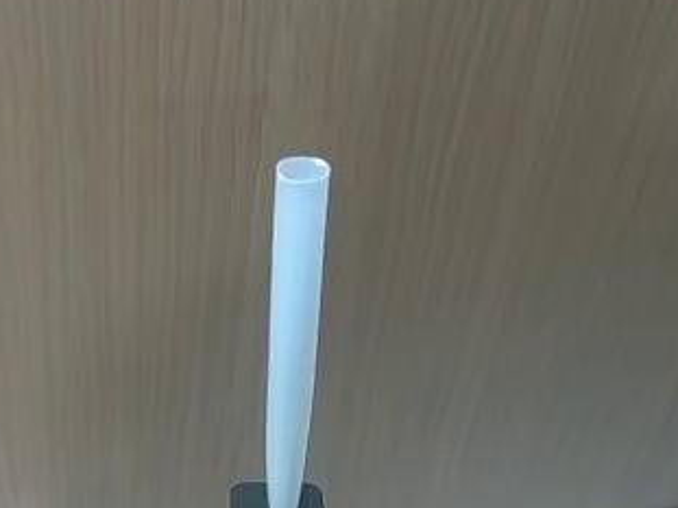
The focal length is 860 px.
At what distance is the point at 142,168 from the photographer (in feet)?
0.948

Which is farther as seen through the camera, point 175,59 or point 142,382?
point 142,382

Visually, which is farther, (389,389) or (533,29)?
(389,389)

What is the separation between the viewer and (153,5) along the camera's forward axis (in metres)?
0.265

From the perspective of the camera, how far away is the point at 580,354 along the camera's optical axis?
17.97 inches

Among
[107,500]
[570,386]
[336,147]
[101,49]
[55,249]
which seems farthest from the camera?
[570,386]

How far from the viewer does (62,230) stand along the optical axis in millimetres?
285

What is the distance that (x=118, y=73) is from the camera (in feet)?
0.886

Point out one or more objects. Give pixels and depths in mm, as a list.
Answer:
- straw [301, 360]: 138 mm

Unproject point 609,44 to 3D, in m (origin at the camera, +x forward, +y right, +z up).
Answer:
(0.363, 0.106, 0.083)

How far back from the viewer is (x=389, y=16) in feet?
1.012

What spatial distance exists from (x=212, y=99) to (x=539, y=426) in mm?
277

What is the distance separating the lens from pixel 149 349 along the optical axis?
0.326m

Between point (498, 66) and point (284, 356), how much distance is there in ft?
0.758

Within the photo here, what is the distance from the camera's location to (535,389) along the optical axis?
45.4 centimetres

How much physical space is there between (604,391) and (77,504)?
0.956ft

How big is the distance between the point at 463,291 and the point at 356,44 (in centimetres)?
13.3

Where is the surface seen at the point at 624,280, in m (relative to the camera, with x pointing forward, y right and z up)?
(0.442, 0.140, -0.014)
